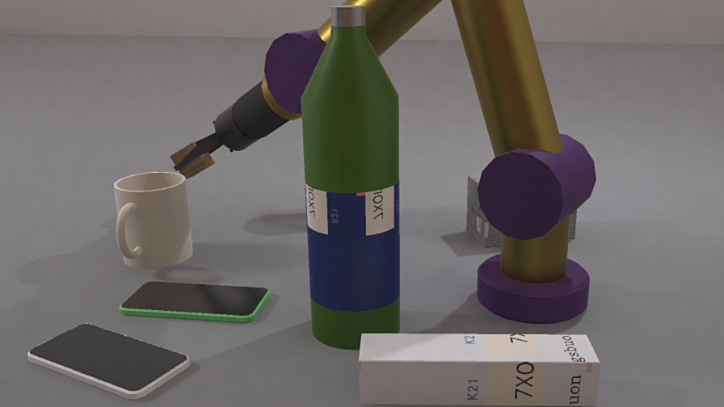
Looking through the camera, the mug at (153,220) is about 34.2 in away.
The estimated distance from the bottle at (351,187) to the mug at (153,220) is 13.0 in.
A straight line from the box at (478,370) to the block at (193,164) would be 22.3 in long.
